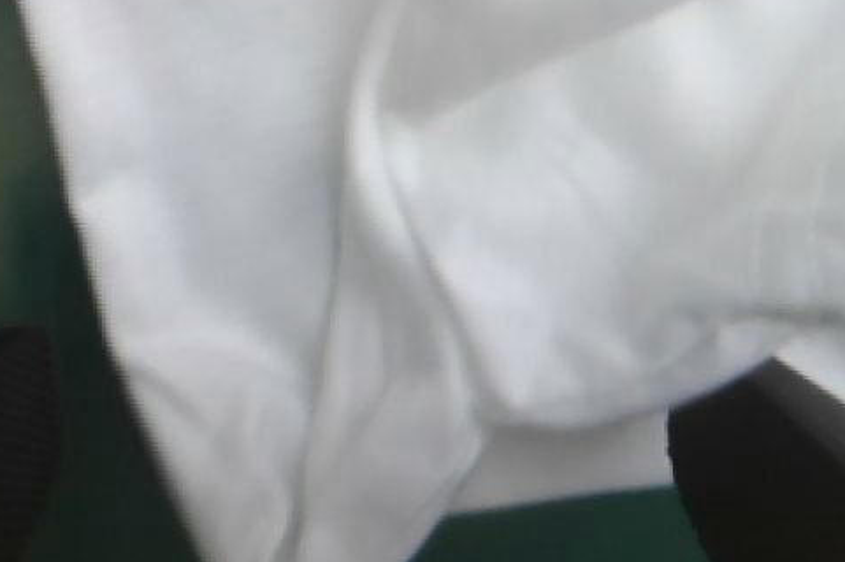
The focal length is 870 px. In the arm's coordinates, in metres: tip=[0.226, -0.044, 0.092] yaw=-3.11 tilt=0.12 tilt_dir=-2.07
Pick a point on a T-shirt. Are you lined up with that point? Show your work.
T-shirt: pixel (510, 130)
Spot straight below the gripper: (372, 383)
Error right in the image ≈ 0.019 m
Error up in the image ≈ 0.034 m
Image right, in the arm's axes = (cos(yaw), sin(yaw)) = (cos(-3.11), sin(-3.11)) = (-1.000, -0.032)
Image up, in the arm's axes = (-sin(yaw), cos(yaw)) = (0.032, -1.000)
Move = error right · image right + error up · image up = 0.019 · (-1.000, -0.032) + 0.034 · (0.032, -1.000) = (-0.018, -0.035) m
Target = tip + move = (0.226, -0.044) + (-0.018, -0.035) = (0.208, -0.079) m
Length of the move = √((-0.018)² + (-0.035)²) = 0.039 m
Lined up (within 0.02 m)? 0.039 ≥ 0.02, so no
